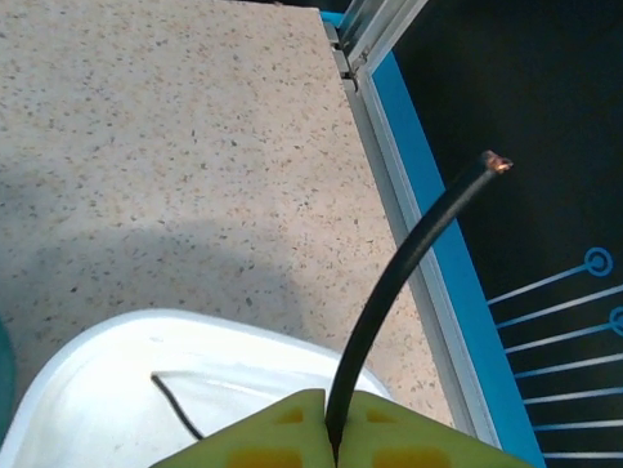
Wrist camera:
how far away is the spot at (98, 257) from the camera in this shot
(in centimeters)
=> 27.2 centimeters
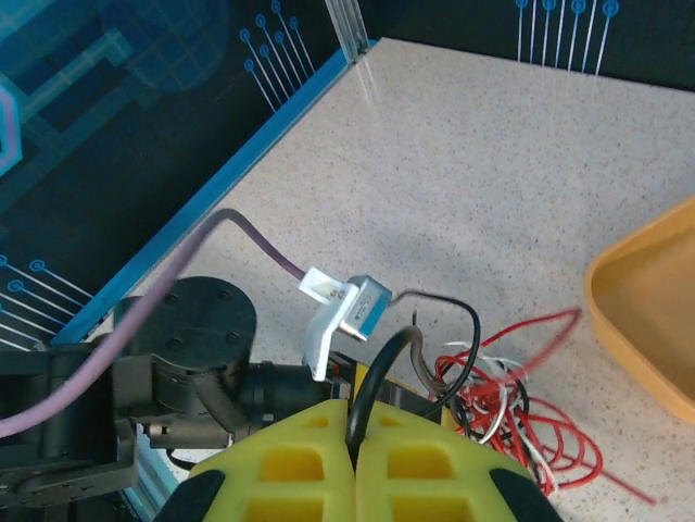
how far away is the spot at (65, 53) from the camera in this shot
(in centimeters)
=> 49.5 centimeters
